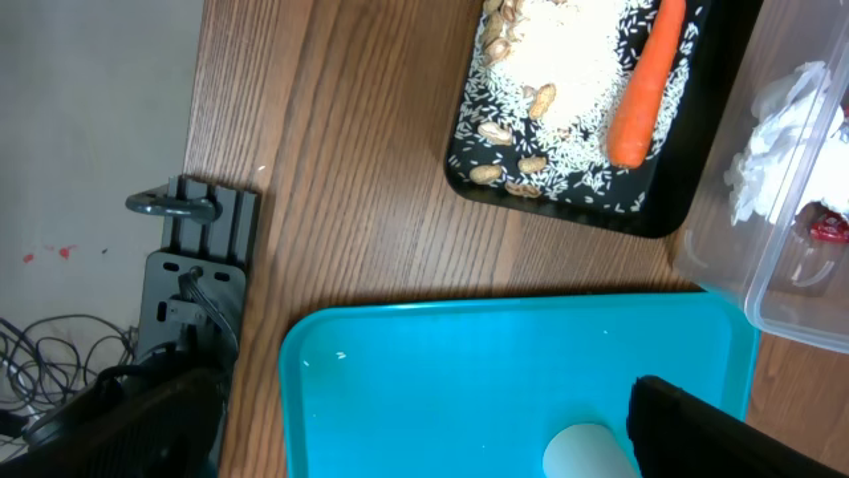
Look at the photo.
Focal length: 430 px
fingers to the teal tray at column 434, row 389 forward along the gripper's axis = 0.209 meters.
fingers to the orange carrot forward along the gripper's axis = 0.244 meters.
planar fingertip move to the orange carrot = 0.149 meters to the right; 0.009 meters up.
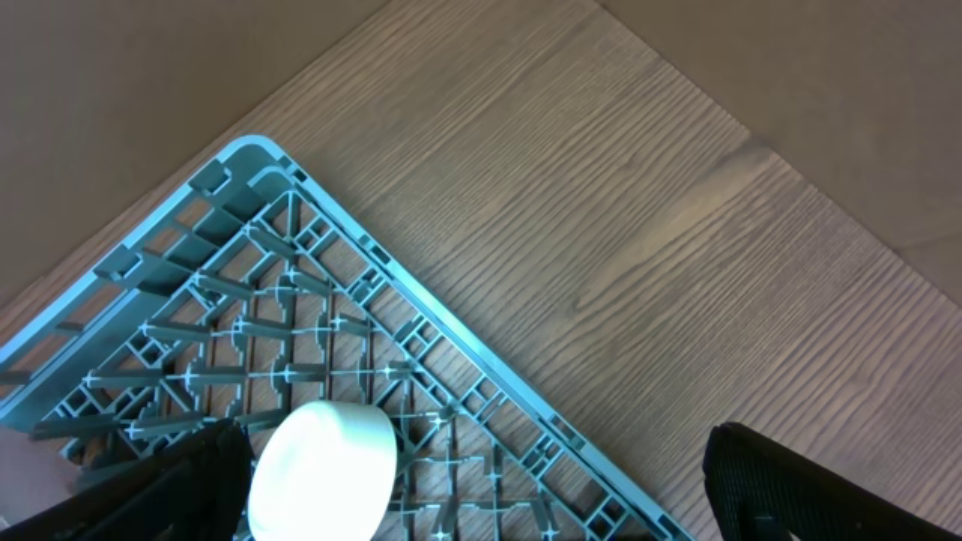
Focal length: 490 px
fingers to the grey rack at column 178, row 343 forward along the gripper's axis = 0.299 meters.
